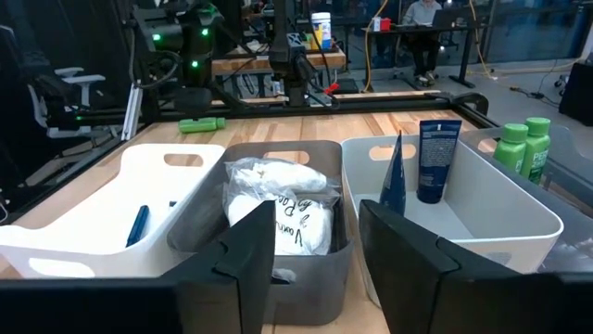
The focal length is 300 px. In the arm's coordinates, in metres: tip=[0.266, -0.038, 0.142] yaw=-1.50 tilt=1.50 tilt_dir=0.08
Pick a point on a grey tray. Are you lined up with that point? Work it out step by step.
Grey tray: at (313, 289)
Going straight down, the gripper lands: below the picture
Gap right in the picture ≈ -0.006 m
Gap up in the picture ≈ 0.063 m
Picture right, in the arm's axes = (cos(yaw), sin(yaw)) = (cos(-1.50), sin(-1.50)) = (0.071, -0.997)
Picture up, in the arm's axes = (-sin(yaw), cos(yaw)) = (0.997, 0.071)
Move = gap right × picture right + gap up × picture up = -0.006 × (0.071, -0.997) + 0.063 × (0.997, 0.071) = (0.062, 0.010) m
New position = tip + move = (0.266, -0.038) + (0.062, 0.010) = (0.328, -0.028) m
Distance to move = √(0.062² + 0.010²) = 0.063 m
Lined up (within 0.02 m)? 0.063 ≥ 0.02, so no
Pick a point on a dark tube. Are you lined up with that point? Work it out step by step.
Dark tube: at (435, 158)
Going straight down, the gripper lands: below the picture
Gap right in the picture ≈ 0.144 m
Gap up in the picture ≈ 0.230 m
Picture right, in the arm's axes = (cos(yaw), sin(yaw)) = (cos(-1.50), sin(-1.50)) = (0.071, -0.997)
Picture up, in the arm's axes = (-sin(yaw), cos(yaw)) = (0.997, 0.071)
Move = gap right × picture right + gap up × picture up = 0.144 × (0.071, -0.997) + 0.230 × (0.997, 0.071) = (0.240, -0.127) m
New position = tip + move = (0.266, -0.038) + (0.240, -0.127) = (0.506, -0.165) m
Distance to move = √(0.240² + (-0.127)²) = 0.272 m
Lined up (within 0.02 m)? 0.272 ≥ 0.02, so no
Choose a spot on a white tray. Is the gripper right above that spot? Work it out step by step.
White tray: at (83, 232)
Going straight down, the gripper lands: below the picture
Gap right in the picture ≈ -0.245 m
Gap up in the picture ≈ 0.167 m
Picture right, in the arm's axes = (cos(yaw), sin(yaw)) = (cos(-1.50), sin(-1.50)) = (0.071, -0.997)
Picture up, in the arm's axes = (-sin(yaw), cos(yaw)) = (0.997, 0.071)
Move = gap right × picture right + gap up × picture up = -0.245 × (0.071, -0.997) + 0.167 × (0.997, 0.071) = (0.149, 0.256) m
New position = tip + move = (0.266, -0.038) + (0.149, 0.256) = (0.415, 0.218) m
Distance to move = √(0.149² + 0.256²) = 0.296 m
Lined up (within 0.02 m)? 0.296 ≥ 0.02, so no
